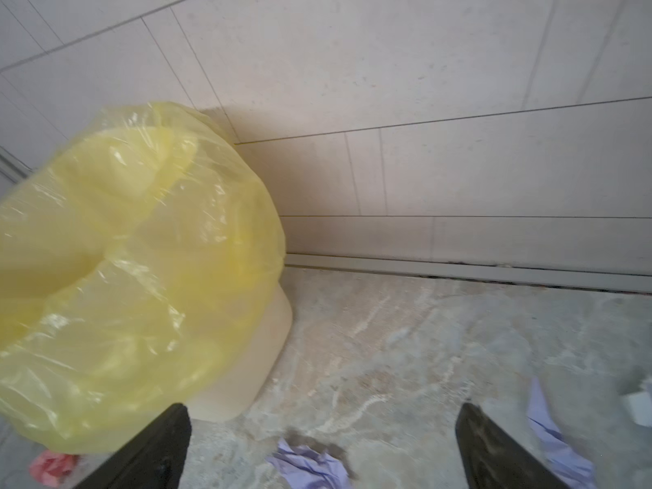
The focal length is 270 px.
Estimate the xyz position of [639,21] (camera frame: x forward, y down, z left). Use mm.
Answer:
(197, -133, -200)

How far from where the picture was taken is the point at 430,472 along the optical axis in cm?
26.6

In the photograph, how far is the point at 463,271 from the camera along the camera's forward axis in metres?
0.392

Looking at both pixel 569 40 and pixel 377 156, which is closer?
pixel 569 40

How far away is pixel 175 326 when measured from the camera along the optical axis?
0.595ft

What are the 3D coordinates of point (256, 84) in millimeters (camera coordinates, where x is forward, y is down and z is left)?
(292, -153, 73)

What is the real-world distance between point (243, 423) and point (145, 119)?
1.108 feet

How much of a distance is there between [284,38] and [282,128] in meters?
0.084

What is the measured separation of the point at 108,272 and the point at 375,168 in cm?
27.3

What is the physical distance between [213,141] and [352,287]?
274 mm

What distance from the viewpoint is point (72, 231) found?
0.286 meters

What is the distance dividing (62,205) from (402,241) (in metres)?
0.411

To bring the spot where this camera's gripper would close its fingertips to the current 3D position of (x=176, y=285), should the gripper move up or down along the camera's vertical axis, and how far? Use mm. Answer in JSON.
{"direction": "up", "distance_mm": 31}

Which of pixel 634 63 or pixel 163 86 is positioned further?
pixel 163 86

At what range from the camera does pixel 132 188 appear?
0.305 m

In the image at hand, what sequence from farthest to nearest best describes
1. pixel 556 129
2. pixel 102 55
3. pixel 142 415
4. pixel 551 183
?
pixel 102 55 → pixel 551 183 → pixel 556 129 → pixel 142 415

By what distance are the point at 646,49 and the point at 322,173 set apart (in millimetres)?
271

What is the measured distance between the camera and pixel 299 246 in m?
0.490

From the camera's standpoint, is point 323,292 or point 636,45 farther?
point 323,292

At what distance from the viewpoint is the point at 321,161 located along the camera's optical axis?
34.5 cm

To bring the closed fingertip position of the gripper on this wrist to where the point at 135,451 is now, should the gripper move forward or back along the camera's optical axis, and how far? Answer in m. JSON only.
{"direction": "back", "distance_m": 0.025}

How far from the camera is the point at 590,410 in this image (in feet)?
0.876

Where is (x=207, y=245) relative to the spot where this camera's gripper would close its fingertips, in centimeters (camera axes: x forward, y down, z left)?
(10.9, -5.6, 8.3)

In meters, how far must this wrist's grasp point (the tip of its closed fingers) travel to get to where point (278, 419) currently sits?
0.287

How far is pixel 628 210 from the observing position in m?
0.294

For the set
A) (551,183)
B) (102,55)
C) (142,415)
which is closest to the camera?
(142,415)

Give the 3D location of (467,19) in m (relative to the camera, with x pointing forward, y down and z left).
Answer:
(0.214, -0.151, -0.101)
